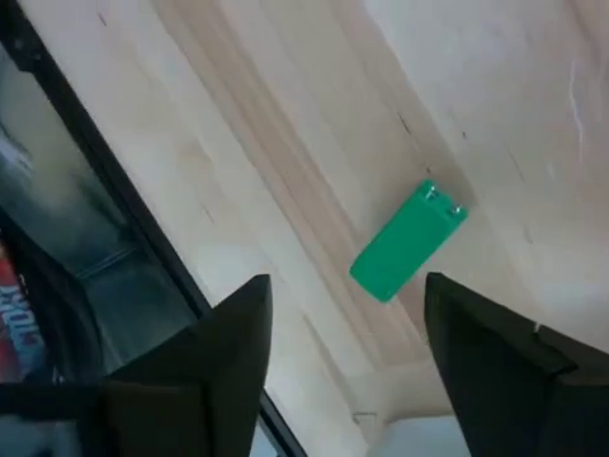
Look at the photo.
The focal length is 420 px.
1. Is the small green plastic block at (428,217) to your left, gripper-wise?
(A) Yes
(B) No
B
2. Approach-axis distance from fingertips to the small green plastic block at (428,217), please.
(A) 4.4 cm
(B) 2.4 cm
B
